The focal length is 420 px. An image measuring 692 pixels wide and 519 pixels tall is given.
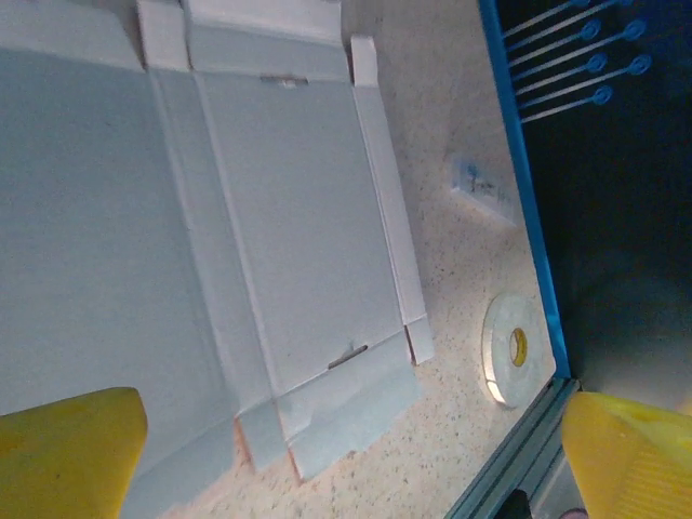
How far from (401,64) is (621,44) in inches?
10.75

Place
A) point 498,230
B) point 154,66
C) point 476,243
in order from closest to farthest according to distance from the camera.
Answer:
point 154,66, point 476,243, point 498,230

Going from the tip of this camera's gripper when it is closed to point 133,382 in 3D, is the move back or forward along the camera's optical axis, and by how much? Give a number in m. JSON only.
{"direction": "forward", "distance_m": 0.110}

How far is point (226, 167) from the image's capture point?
0.810 ft

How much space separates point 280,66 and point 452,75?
0.222m

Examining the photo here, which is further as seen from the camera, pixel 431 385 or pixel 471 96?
pixel 471 96

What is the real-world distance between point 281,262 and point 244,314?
0.134 ft

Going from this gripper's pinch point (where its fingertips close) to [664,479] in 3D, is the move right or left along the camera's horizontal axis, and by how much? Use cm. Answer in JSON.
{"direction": "right", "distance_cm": 4.8}

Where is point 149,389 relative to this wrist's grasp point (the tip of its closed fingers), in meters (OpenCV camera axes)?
(-0.098, 0.031, 0.114)

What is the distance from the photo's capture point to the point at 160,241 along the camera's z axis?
0.712 ft

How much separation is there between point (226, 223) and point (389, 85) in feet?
0.660

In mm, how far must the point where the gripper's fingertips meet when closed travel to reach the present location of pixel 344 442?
216

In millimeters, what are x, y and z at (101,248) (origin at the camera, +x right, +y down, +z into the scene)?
(-116, -5, 198)

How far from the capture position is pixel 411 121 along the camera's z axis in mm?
374

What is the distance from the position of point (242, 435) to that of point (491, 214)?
325 mm

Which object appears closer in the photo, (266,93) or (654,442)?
(654,442)

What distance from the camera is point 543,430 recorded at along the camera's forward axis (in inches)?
19.84

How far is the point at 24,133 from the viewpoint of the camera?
0.182 m

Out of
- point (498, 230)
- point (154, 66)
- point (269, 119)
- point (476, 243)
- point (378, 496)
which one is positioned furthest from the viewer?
point (498, 230)

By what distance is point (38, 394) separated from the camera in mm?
177

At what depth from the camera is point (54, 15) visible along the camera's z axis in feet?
0.634

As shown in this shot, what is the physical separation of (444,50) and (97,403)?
44.3 centimetres

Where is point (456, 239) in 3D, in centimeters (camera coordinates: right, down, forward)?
(10.7, -1.9, 40.7)

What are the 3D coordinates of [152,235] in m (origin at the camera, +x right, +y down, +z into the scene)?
(-0.099, -0.012, 0.215)

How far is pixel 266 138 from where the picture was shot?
268 millimetres

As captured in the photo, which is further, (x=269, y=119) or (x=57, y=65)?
(x=269, y=119)

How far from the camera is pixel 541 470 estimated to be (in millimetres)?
488
